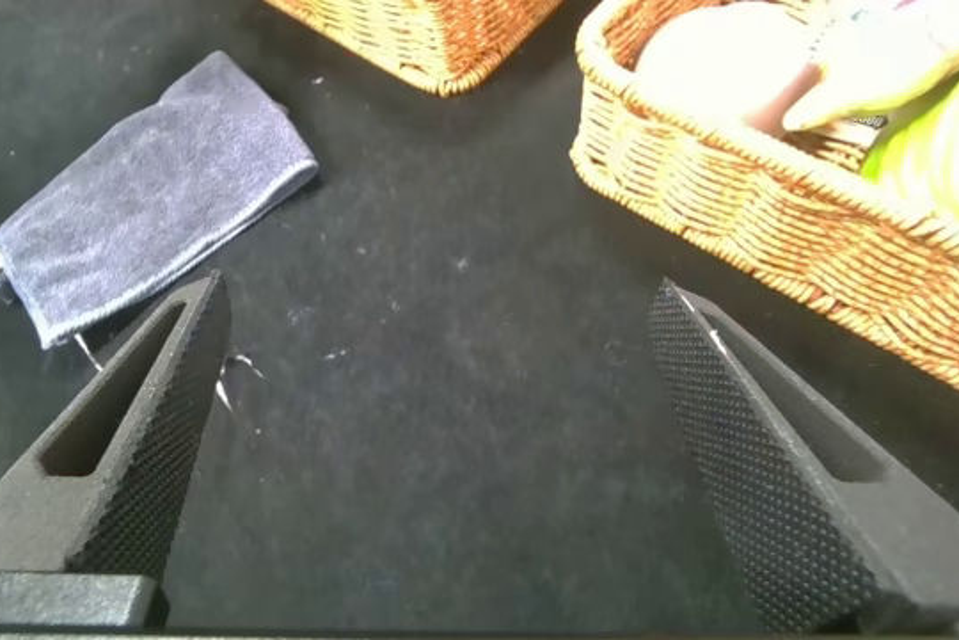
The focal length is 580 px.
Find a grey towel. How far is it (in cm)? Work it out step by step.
Pixel: (180, 178)
Opposite edges: (18, 296), (277, 105)
Apparent size = √((277 − 18)² + (296 − 105)²) = 322 px
Actual size ≈ 17.0 cm
Depth = focal length × actual size / apparent size = 580 × 17.0 / 322 = 30.6 cm
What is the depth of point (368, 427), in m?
0.253
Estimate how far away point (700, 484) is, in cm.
21.2
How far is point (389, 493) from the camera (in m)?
0.239
